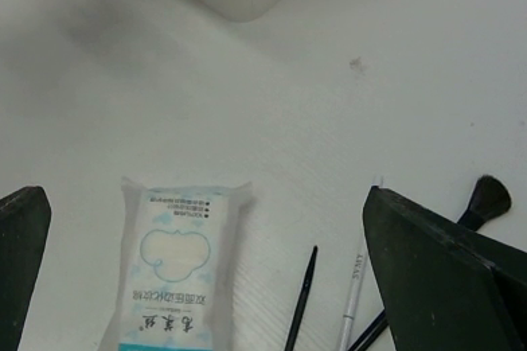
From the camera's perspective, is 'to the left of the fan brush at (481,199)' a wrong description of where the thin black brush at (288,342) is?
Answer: no
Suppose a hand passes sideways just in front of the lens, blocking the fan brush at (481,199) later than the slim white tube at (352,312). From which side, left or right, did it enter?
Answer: left
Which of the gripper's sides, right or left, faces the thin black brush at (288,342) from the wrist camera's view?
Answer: right
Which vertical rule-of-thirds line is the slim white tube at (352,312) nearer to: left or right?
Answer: right
